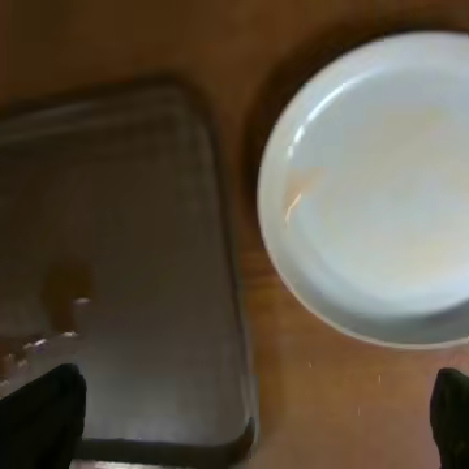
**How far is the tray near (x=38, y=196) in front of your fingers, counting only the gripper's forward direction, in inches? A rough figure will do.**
11 in

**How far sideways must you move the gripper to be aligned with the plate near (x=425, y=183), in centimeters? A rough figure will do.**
Right by 11 cm

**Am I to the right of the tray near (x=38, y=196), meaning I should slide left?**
Yes

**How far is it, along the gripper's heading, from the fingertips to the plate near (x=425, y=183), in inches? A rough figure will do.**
7 in

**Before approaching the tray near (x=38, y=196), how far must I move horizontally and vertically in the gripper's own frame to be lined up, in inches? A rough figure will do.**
Left by 7 in; down by 2 in

